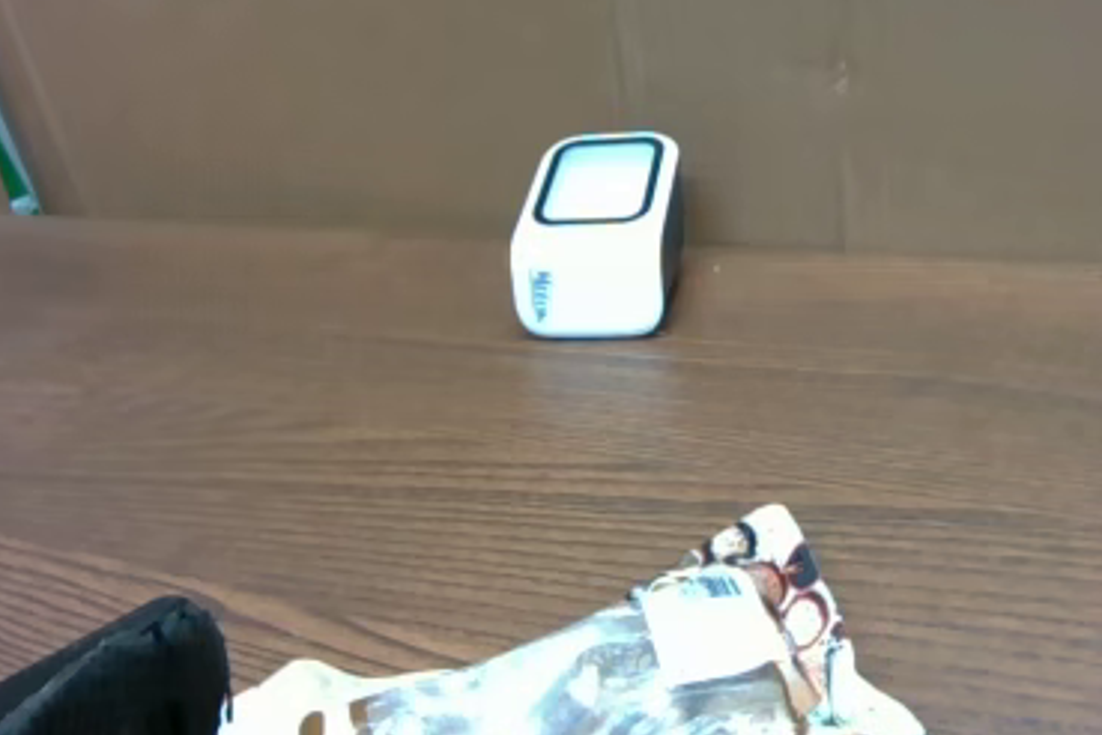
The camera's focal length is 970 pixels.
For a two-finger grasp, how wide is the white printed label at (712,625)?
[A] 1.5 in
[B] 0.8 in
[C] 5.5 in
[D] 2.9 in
[A]
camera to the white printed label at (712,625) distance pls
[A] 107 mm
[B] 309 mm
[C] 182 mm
[B]
